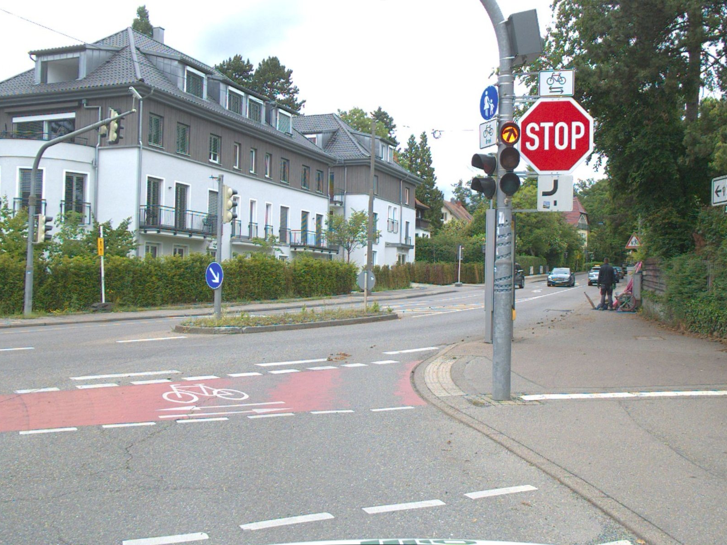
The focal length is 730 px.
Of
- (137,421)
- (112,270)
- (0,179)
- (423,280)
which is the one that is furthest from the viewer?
(423,280)

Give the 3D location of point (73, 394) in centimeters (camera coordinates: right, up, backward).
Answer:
(-344, -138, -880)

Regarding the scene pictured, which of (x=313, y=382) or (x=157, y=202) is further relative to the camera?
(x=157, y=202)

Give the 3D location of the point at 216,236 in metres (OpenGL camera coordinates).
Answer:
(-7.27, 1.68, -36.40)

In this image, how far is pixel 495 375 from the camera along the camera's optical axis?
1082 cm

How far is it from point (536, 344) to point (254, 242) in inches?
1038

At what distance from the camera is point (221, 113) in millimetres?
40164

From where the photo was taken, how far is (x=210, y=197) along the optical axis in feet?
134

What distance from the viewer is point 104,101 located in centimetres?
3635

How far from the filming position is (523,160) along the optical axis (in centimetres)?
917

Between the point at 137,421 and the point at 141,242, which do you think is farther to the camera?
the point at 141,242

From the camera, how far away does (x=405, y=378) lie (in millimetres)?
10829

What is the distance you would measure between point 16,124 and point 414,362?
3355cm

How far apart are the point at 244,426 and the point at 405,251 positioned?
57435mm

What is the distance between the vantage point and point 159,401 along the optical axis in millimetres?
8426

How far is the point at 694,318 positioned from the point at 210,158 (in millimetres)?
29777

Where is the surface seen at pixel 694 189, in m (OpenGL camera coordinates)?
(8.75, 2.08, -19.17)

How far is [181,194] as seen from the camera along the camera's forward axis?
38.6m

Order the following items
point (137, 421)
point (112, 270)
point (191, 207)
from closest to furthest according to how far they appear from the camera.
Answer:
point (137, 421)
point (112, 270)
point (191, 207)

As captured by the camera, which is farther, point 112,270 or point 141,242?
point 141,242

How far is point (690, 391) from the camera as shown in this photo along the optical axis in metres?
9.34

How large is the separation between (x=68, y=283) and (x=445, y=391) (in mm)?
20755

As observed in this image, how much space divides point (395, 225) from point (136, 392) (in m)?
56.9
